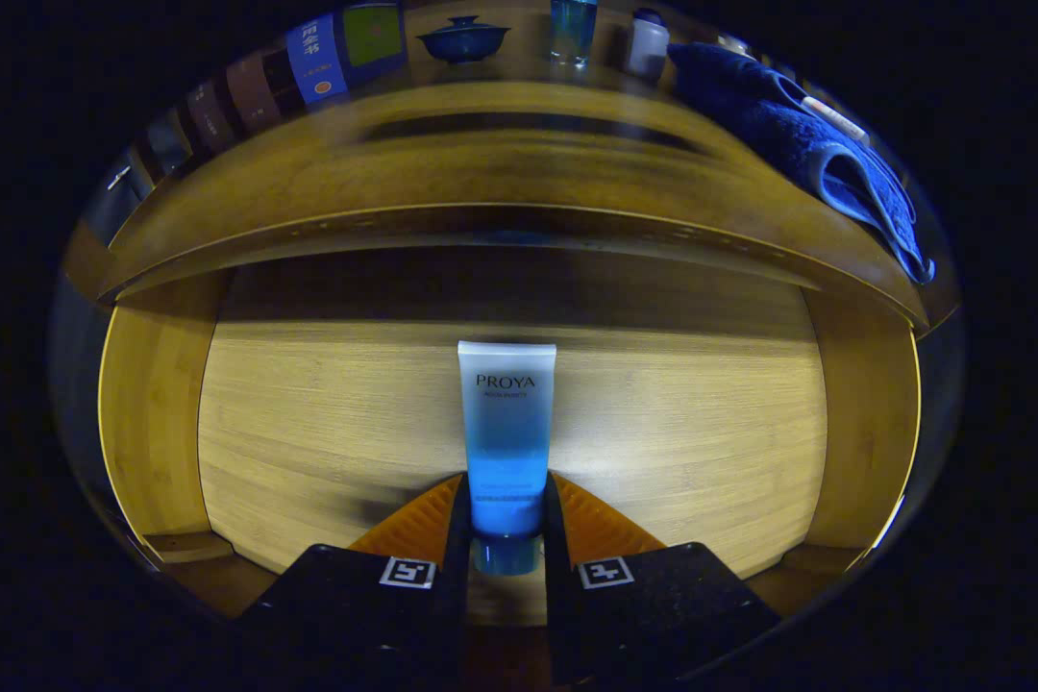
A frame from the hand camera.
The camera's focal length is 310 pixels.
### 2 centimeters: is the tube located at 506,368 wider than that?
yes

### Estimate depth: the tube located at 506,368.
around 11.0 centimeters

